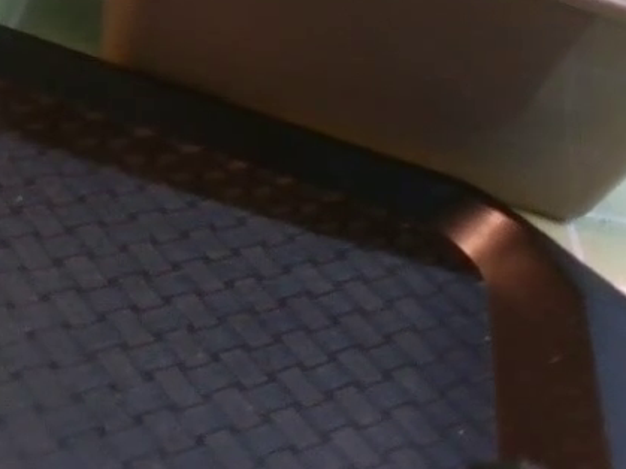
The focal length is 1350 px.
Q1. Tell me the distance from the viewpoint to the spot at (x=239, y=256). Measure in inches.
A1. The camera is 14.1 inches from the spot at (x=239, y=256).

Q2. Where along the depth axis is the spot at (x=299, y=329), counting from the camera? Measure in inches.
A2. Roughly 13.5 inches.

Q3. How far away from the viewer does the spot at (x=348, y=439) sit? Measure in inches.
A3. It's about 12.5 inches away.

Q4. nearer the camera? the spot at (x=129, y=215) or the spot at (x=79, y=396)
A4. That's the spot at (x=79, y=396).

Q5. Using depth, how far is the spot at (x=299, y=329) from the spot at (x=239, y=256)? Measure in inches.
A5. 1.2 inches or so.

